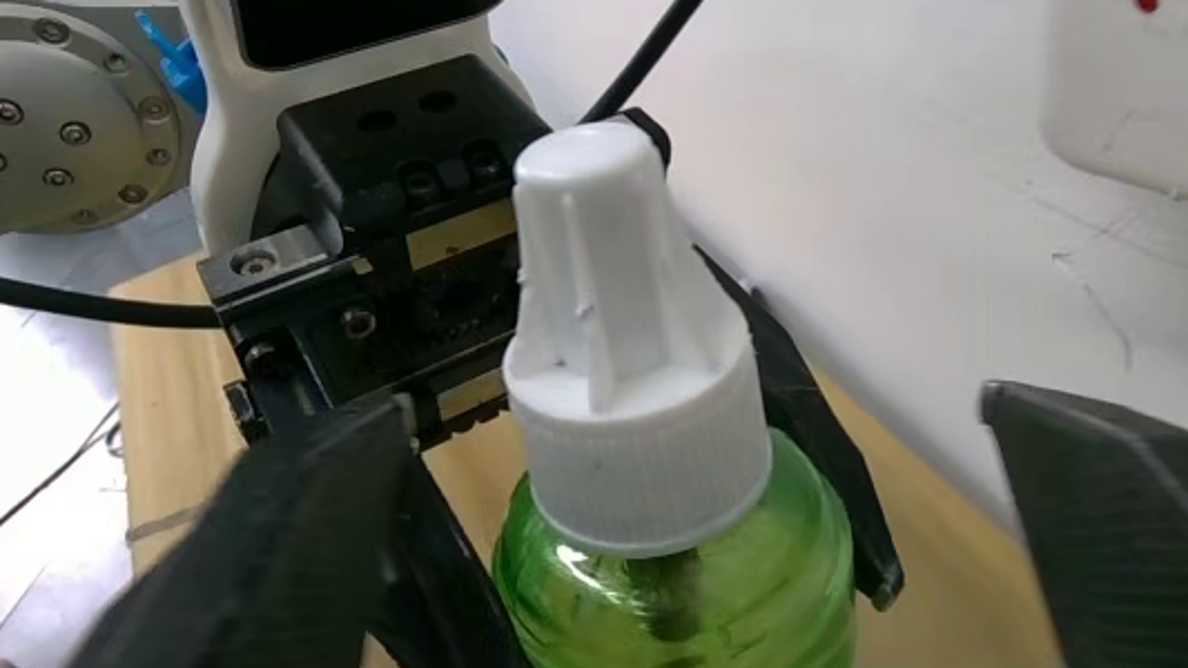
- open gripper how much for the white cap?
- 2.4cm
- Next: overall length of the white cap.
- 4.3cm
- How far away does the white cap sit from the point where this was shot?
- 8.2cm
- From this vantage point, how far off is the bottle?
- 9.0cm
